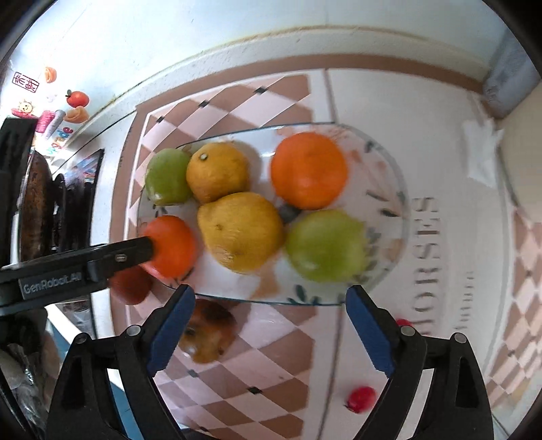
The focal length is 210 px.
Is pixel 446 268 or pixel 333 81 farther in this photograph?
pixel 333 81

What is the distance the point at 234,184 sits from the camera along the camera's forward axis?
0.165 metres

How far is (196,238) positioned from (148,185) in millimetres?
76

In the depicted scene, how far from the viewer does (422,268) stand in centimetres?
15.9

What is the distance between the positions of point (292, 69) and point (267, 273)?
0.253 metres

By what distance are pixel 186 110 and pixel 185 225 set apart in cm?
18.9

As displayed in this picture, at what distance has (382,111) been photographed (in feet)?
0.595

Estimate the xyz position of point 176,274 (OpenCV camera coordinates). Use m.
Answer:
(-0.085, 0.040, 0.175)

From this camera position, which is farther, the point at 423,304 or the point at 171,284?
the point at 171,284

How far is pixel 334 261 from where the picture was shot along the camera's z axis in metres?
0.134

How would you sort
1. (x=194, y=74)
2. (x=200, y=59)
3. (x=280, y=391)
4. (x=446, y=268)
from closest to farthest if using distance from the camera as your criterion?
(x=446, y=268)
(x=280, y=391)
(x=200, y=59)
(x=194, y=74)

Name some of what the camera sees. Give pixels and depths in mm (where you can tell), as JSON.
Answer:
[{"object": "small red fruit", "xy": [361, 399]}, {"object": "brownish fruit", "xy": [208, 333], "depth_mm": 150}, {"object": "yellow citrus", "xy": [241, 232], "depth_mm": 137}, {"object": "green fruit", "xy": [325, 245], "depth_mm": 134}]

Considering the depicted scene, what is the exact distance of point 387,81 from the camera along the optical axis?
18.1cm

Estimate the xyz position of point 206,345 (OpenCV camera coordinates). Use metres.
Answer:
(-0.052, 0.094, 0.147)

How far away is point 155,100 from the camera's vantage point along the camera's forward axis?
274mm

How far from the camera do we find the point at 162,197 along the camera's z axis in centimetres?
18.3

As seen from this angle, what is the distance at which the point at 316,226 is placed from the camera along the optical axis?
0.456 feet

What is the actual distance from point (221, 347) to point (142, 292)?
125mm
